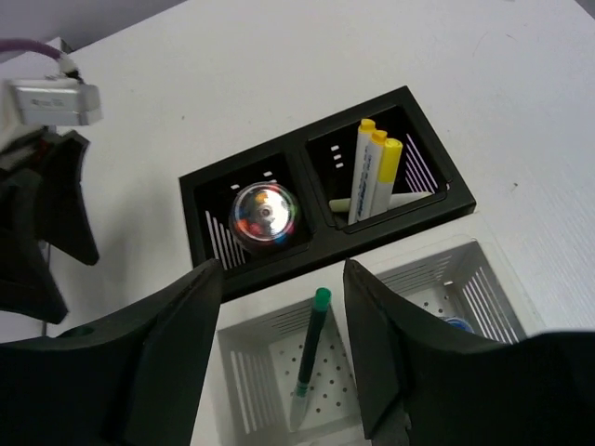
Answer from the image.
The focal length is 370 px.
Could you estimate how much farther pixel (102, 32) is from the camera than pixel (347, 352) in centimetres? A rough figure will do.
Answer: About 45 centimeters.
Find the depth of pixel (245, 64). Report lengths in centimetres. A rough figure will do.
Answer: About 51 centimeters.
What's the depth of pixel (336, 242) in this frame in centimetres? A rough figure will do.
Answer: About 23 centimeters.
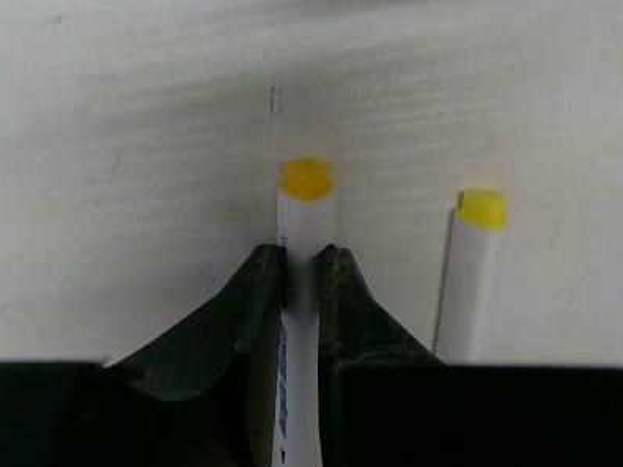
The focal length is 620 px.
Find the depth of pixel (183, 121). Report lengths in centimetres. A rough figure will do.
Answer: About 14 centimeters.
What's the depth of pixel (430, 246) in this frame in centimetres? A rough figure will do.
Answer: About 15 centimeters.
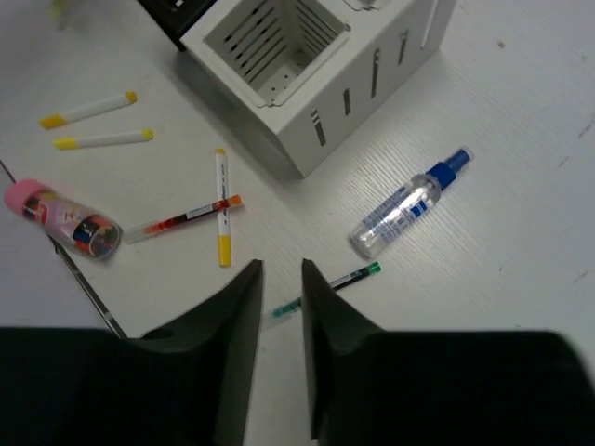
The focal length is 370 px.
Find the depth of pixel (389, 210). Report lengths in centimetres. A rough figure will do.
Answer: About 32 centimeters.
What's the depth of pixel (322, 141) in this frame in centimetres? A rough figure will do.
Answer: About 32 centimeters.
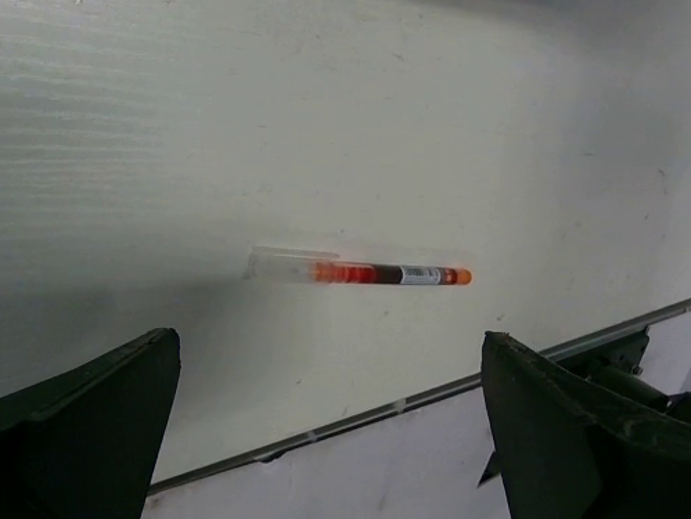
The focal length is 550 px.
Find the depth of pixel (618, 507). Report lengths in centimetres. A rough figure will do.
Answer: About 7 centimeters.
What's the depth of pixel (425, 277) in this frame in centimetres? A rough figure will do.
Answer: About 29 centimeters.
